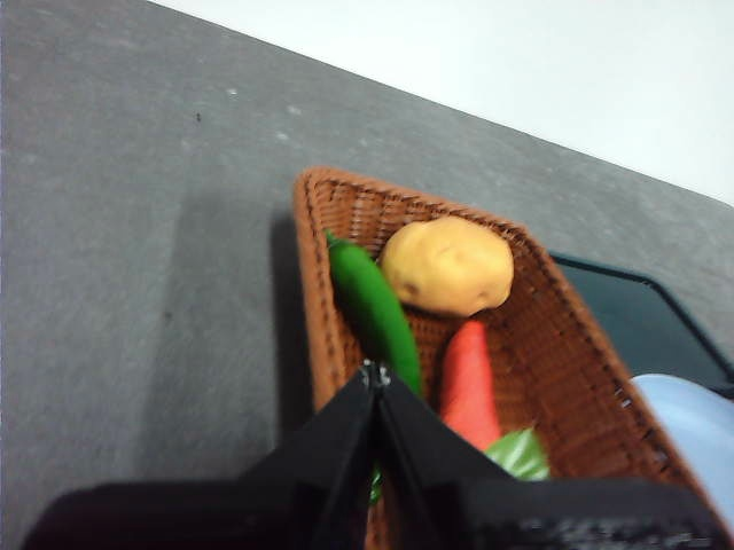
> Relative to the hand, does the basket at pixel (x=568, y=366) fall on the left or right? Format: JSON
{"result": "right"}
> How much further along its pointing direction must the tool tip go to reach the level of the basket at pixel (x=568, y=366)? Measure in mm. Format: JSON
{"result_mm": 172}
